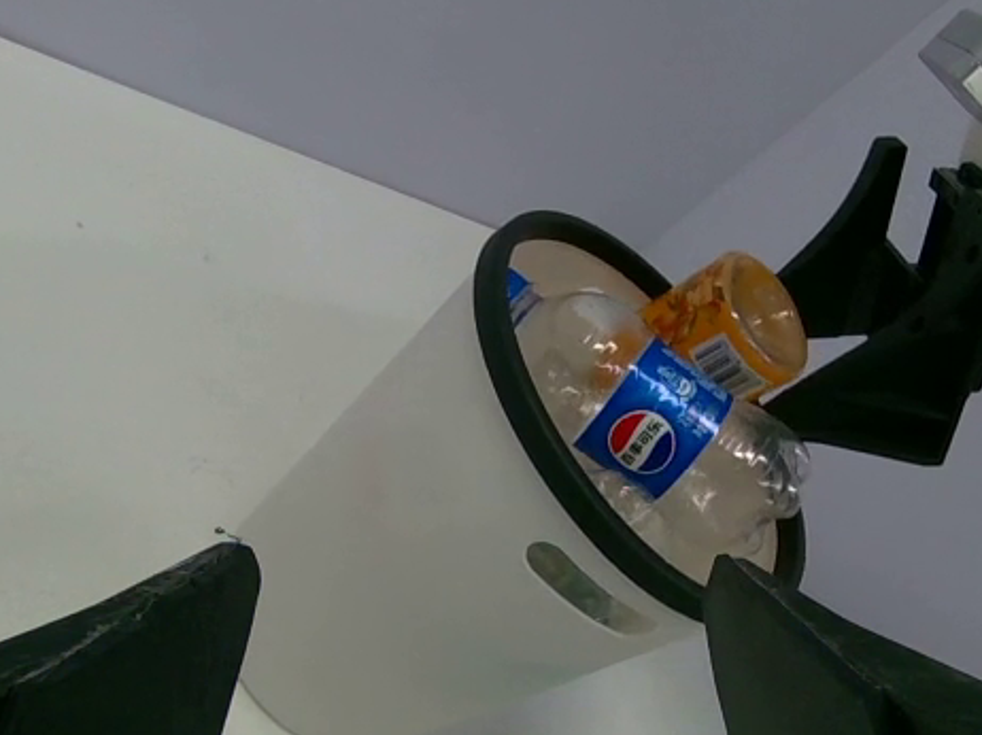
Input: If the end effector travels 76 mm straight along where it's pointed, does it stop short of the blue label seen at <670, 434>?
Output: yes
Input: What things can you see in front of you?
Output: A white bin with a dark rim, clear plastic bottles, an orange-labelled container, black gripper fingers, and a white surface.
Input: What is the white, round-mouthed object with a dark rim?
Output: A trash bin.
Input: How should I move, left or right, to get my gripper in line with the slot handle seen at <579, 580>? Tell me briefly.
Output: Right!
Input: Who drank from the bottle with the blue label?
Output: I can't tell that from the photo.
